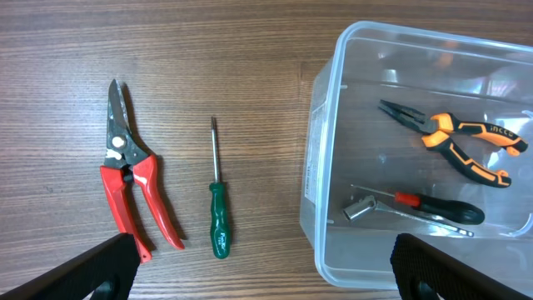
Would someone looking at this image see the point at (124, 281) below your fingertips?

Yep.

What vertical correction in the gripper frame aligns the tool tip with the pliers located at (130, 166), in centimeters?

For the arm to point straight at the pliers located at (130, 166), its up/down shift in the gripper's frame is 5.3 centimeters down.

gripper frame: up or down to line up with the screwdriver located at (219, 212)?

Shift down.

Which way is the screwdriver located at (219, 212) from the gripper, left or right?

Left!

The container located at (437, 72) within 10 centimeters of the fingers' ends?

nope

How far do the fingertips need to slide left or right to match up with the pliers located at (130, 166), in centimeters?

About 12.9 centimeters to the left, I think.

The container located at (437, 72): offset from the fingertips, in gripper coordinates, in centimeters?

It's 15.9 centimeters to the right, 2.8 centimeters up and 18.5 centimeters forward in the gripper's frame.

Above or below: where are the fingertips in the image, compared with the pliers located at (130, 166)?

The fingertips appear below the pliers located at (130, 166) in the image.

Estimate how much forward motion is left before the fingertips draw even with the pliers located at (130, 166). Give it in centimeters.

15.1 centimeters more.

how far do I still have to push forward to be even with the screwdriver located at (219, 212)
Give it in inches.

It's 5.3 inches.

